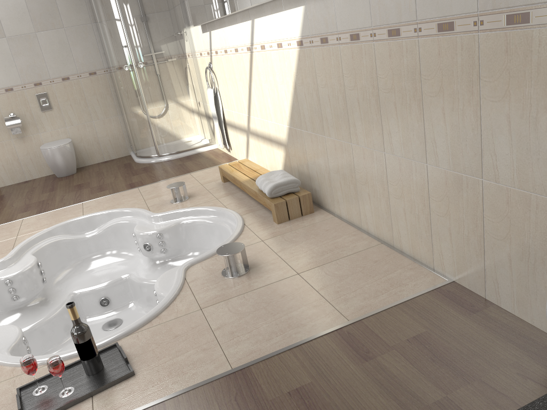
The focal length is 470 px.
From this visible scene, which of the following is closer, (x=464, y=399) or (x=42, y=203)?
(x=464, y=399)

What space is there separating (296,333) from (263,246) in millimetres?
884

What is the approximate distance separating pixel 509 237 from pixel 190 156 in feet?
13.3

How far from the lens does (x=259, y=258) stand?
2.57 metres

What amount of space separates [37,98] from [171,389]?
188 inches

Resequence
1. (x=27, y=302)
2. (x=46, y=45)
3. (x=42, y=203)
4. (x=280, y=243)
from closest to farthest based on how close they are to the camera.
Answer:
(x=280, y=243), (x=27, y=302), (x=42, y=203), (x=46, y=45)

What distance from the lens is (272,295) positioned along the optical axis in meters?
2.19

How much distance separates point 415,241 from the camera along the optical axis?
2.22 metres

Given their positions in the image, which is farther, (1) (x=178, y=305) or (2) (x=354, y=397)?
(1) (x=178, y=305)

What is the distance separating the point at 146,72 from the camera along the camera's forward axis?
4.98m

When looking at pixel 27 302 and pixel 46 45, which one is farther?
pixel 46 45

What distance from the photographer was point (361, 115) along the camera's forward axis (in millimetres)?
2343

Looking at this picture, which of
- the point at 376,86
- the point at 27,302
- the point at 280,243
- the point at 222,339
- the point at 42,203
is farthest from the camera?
the point at 42,203

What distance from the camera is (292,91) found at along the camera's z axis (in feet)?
9.92

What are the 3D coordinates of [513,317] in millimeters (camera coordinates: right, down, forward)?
(880, 415, 1740)

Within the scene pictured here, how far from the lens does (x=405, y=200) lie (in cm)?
220

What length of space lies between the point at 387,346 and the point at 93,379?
1121 millimetres

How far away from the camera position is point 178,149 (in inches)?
208

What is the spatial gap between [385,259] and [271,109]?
162 cm

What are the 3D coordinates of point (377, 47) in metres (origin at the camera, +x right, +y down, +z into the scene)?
(0.45, -0.69, 2.06)

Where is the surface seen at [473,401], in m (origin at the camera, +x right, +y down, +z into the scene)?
(0.60, 0.59, 1.42)

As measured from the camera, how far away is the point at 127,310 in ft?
11.8

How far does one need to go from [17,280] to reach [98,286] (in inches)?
22.3
